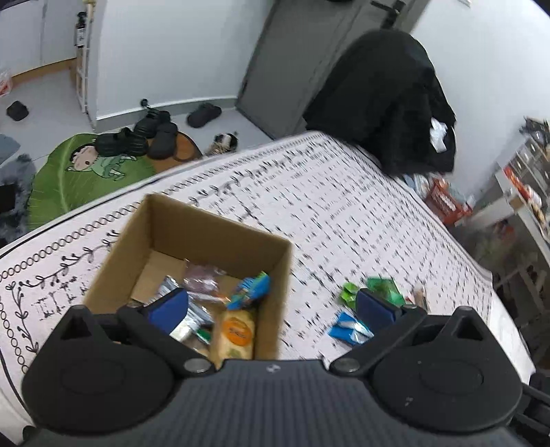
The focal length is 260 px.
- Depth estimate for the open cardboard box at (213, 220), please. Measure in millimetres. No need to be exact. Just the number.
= 241
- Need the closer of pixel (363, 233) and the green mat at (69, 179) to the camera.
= pixel (363, 233)
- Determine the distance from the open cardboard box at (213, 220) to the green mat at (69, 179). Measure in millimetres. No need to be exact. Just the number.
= 952
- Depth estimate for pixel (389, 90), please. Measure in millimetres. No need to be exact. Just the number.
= 497
